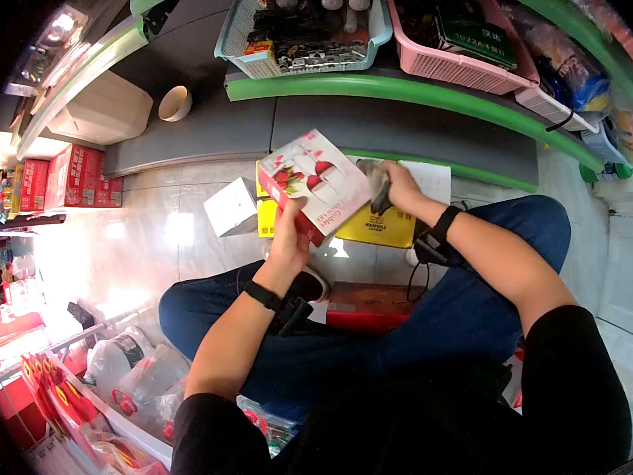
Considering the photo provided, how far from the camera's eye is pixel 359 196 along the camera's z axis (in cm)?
45.3

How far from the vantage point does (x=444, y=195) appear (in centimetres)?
56.7

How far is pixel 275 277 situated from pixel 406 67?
0.404 meters

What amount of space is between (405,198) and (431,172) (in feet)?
0.701

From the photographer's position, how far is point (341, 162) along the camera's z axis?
1.547ft

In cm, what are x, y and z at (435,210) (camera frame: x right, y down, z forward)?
(21.7, -5.2, 40.8)

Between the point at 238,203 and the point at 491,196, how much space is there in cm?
88.4

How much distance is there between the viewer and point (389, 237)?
57.4 centimetres

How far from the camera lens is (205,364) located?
0.295 metres

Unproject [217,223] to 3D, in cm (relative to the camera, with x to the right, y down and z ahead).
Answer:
(-28.2, -4.2, 65.5)

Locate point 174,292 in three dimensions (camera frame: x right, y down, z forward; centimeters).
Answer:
(-28.1, 10.2, 41.2)

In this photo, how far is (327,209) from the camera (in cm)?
42.6

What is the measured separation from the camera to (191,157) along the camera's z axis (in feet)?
2.654

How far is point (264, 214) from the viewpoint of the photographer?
2.017 feet

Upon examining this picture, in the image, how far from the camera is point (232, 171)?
0.922 m
